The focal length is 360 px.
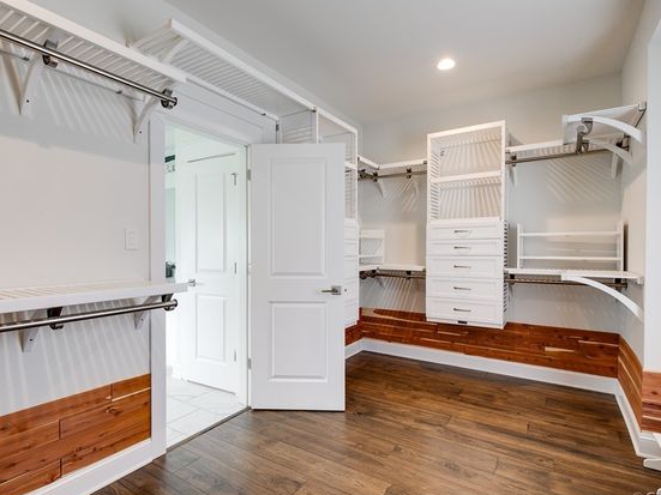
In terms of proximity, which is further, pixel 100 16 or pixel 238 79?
pixel 238 79

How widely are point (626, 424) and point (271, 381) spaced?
2441 millimetres

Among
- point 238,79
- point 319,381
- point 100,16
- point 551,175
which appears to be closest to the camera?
point 100,16

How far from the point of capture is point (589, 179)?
3.12 m

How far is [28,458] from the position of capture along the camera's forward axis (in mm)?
1529

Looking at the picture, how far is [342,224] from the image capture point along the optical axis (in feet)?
8.86

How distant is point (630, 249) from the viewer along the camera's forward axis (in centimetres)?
261

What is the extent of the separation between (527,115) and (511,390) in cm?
246

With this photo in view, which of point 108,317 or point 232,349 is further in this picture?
point 232,349

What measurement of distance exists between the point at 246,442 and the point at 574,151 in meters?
3.30

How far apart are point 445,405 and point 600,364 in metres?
1.43

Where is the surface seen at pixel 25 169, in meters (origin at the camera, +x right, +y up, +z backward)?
(-1.31, 0.34, -1.53)

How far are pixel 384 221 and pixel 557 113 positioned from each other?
6.12 feet

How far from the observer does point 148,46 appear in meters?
1.87

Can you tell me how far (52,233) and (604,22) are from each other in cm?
338

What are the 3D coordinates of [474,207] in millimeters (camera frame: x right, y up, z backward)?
(1403, 386, -3580)

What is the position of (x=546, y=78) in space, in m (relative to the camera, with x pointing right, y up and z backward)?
(1.83, 1.44, -3.14)

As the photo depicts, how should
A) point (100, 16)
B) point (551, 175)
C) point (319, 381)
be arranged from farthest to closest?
point (551, 175), point (319, 381), point (100, 16)

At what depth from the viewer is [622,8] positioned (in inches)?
87.0

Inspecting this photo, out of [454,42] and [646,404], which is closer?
[646,404]

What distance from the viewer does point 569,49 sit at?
2.68 m

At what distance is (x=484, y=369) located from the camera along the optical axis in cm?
355

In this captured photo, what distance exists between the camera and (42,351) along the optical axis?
1.57 meters
